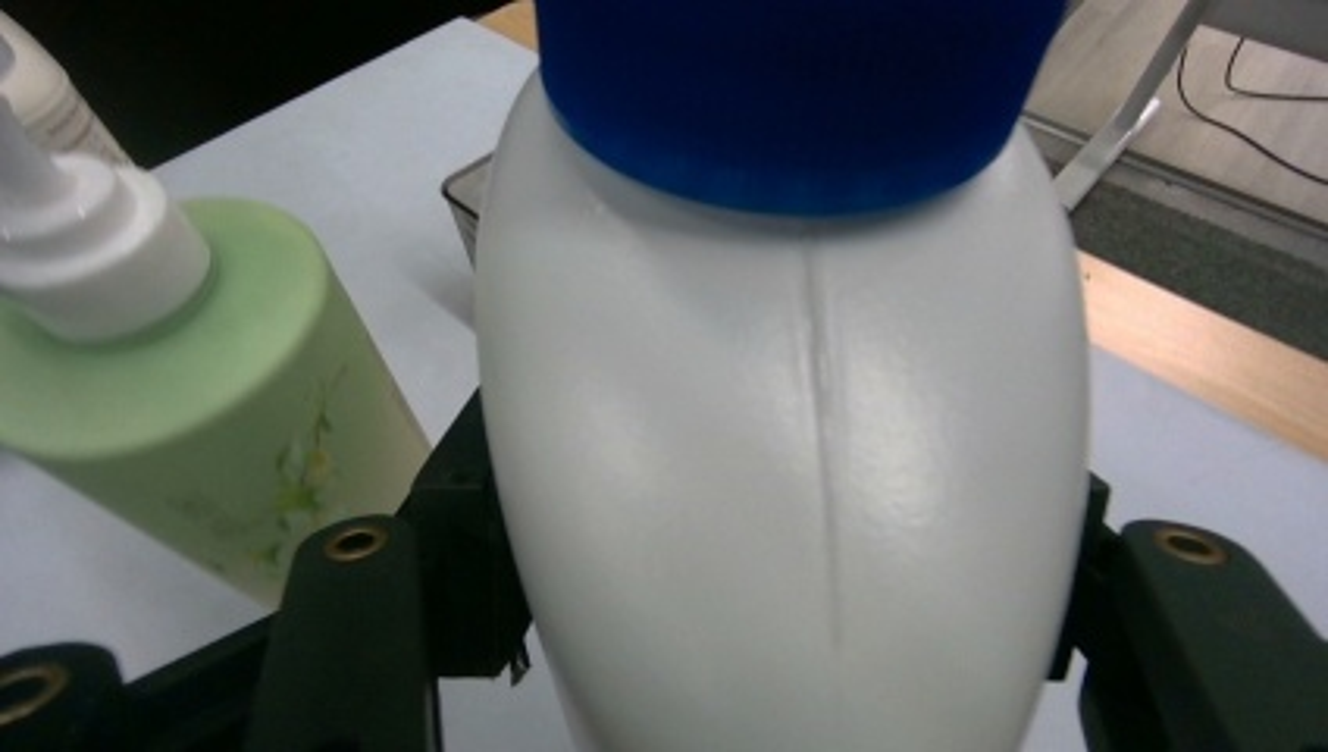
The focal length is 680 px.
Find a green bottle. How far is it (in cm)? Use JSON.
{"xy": [202, 399], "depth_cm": 14.3}
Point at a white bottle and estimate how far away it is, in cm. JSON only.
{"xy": [787, 368], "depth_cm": 6.8}
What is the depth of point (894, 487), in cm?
6.4
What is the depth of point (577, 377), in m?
0.07
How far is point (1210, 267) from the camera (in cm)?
128.2
